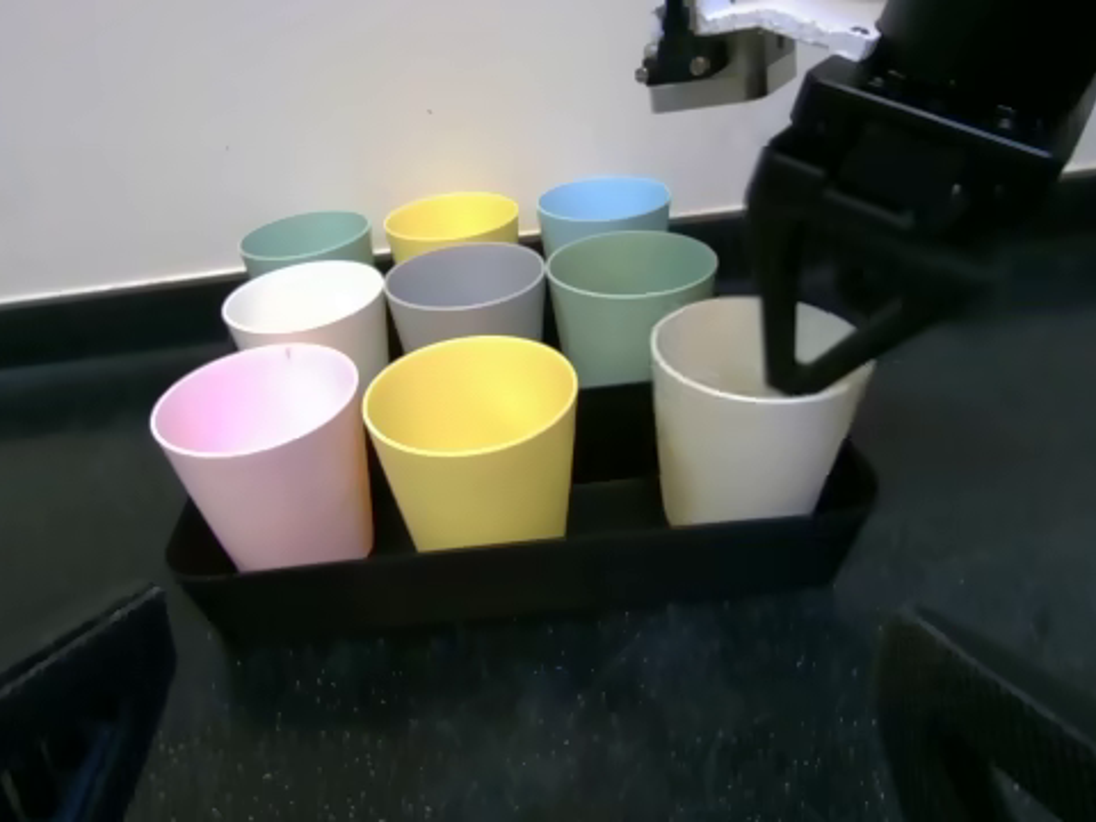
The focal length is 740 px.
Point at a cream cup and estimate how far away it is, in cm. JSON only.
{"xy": [740, 457], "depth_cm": 25.6}
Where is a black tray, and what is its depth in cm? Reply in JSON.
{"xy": [524, 587], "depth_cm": 28.0}
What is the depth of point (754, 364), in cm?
28.3
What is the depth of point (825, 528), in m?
0.269
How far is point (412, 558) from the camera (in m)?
0.265
